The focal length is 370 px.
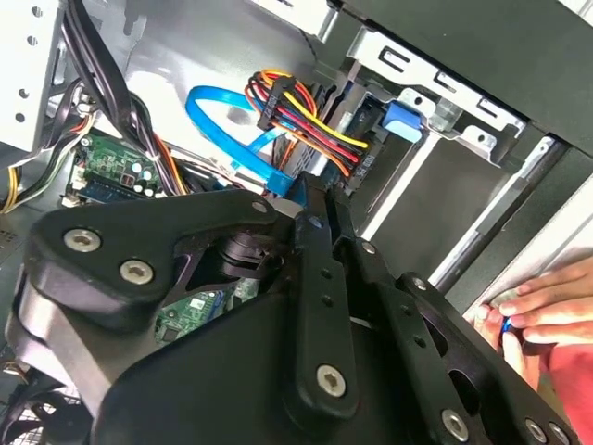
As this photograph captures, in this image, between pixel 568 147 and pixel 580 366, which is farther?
pixel 580 366

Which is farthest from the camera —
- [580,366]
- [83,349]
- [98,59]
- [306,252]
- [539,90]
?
[580,366]

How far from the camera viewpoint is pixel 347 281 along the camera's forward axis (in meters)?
0.12

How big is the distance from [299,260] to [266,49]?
9.52 inches

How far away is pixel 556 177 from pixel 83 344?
0.18 meters

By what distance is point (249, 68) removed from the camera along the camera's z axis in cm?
29.1

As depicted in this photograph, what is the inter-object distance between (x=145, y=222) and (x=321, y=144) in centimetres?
10.1

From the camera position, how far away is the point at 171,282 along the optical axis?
72 millimetres

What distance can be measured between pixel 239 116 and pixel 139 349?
0.27 m

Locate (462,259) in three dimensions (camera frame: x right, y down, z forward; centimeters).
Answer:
(8.4, 1.9, 18.4)

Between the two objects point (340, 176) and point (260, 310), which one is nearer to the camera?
point (260, 310)

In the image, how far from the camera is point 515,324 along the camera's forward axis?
0.39 meters

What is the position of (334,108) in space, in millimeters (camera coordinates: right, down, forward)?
(22, -63, 207)

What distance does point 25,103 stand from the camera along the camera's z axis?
0.462 feet

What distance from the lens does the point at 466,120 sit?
0.535ft

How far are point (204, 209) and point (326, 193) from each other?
68 millimetres

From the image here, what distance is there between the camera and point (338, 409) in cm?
5.8

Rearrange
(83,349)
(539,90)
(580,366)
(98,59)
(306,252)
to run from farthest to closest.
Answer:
(580,366) → (98,59) → (539,90) → (306,252) → (83,349)

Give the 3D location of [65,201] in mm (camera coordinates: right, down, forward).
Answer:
(-187, -16, 297)

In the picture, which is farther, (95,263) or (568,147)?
(568,147)

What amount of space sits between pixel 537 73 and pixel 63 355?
0.17m

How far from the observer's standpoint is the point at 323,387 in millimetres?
61

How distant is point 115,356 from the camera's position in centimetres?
6.3
